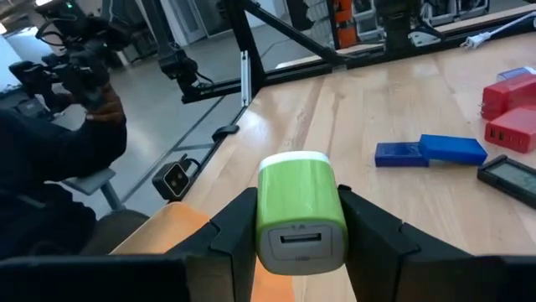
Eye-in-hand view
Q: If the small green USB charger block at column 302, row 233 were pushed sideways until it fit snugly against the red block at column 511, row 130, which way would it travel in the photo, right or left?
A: right
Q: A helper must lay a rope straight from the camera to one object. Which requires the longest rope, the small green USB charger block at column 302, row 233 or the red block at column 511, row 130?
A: the red block
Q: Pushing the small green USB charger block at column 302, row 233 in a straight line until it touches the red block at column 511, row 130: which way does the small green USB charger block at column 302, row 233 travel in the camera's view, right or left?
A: right
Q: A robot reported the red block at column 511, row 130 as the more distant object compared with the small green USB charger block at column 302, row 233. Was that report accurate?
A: yes
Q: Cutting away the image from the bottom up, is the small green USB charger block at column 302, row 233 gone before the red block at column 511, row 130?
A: yes
